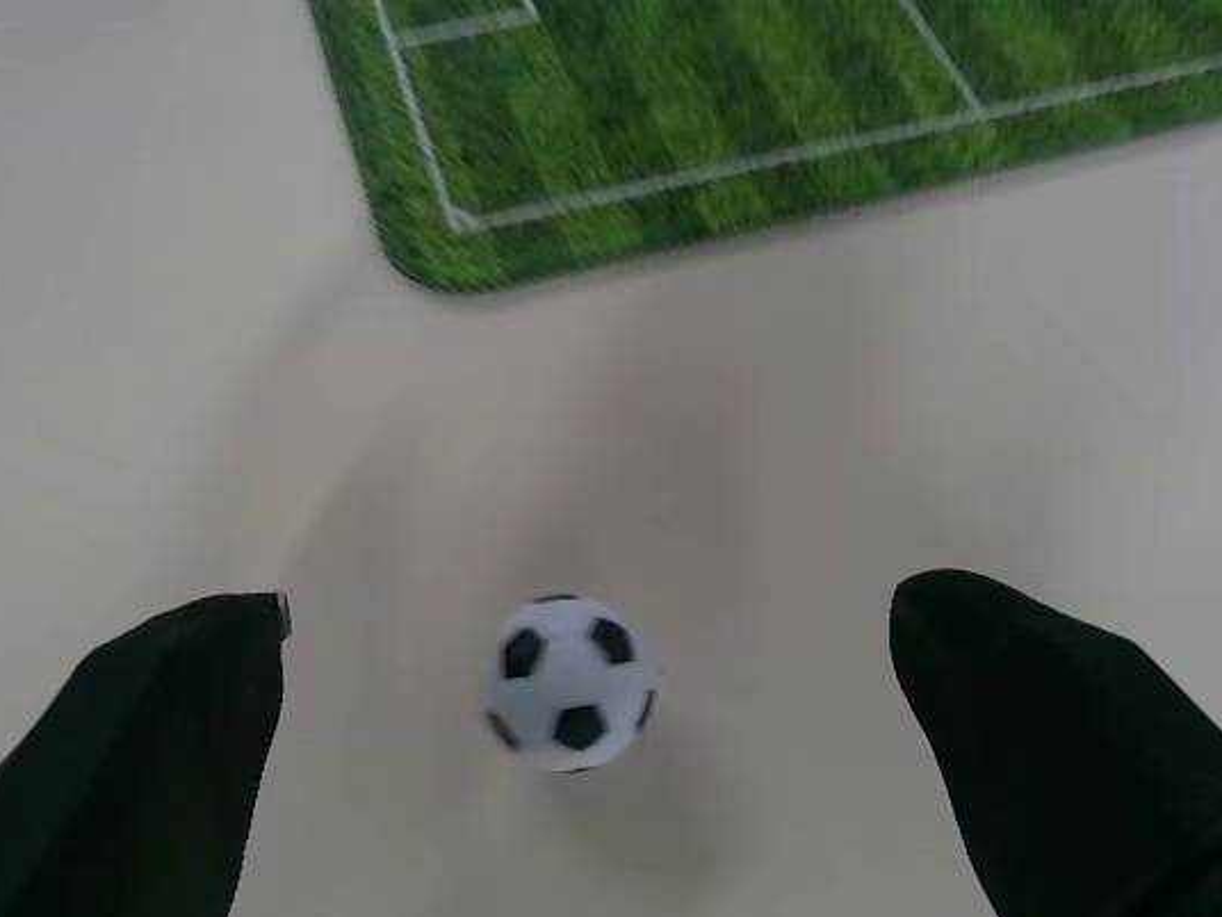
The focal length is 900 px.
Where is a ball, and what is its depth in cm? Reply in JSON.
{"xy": [571, 683], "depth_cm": 11.3}
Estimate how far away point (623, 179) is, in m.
0.177
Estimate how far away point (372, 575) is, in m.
0.140
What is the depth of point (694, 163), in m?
0.178
